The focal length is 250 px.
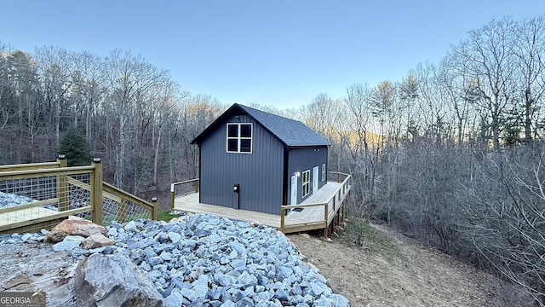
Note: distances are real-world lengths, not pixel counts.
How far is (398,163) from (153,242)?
16.7m

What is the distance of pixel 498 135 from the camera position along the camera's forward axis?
450 inches

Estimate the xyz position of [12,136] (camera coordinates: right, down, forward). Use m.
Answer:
(-17.86, -1.14, 17.33)

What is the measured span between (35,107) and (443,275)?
92.0 feet

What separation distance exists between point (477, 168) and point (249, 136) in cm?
894

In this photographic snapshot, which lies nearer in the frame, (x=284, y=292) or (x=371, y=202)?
(x=284, y=292)

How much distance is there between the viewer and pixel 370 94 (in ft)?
64.3

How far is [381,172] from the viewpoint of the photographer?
1861cm

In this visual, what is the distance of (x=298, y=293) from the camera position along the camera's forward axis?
10.5ft

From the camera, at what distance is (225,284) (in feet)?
9.26

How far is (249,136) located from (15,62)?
70.7ft

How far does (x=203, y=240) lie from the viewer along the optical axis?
378 cm

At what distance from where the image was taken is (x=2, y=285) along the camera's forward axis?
219 cm

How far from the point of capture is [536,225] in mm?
7020

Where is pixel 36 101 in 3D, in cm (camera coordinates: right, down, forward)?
(-1875, -416, 2003)

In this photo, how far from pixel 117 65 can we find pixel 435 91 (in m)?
21.9

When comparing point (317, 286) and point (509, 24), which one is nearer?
point (317, 286)

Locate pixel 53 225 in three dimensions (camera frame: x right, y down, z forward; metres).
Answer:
(-3.33, 1.09, 3.83)

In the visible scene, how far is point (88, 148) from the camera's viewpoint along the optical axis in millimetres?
17797

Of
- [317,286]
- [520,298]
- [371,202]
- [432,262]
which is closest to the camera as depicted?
[317,286]

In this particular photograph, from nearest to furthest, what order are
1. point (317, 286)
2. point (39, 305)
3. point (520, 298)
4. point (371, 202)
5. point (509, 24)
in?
point (39, 305) < point (317, 286) < point (520, 298) < point (509, 24) < point (371, 202)

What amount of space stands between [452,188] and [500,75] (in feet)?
18.9

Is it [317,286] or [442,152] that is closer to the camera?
[317,286]
